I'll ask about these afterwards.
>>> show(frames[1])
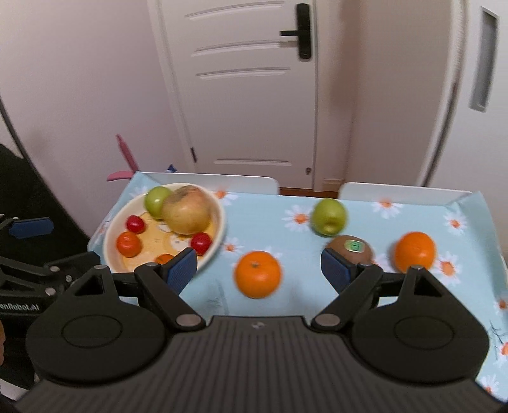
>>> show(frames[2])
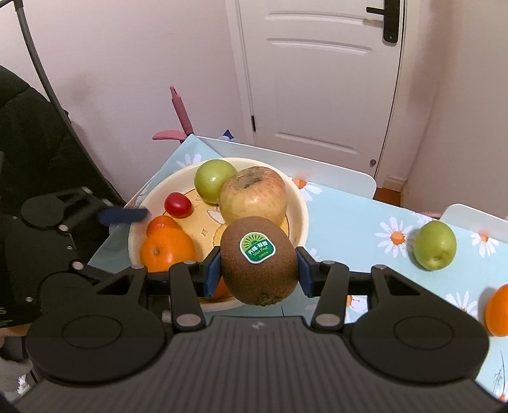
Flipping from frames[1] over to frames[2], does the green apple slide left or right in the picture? right
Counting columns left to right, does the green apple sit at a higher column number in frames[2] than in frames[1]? yes
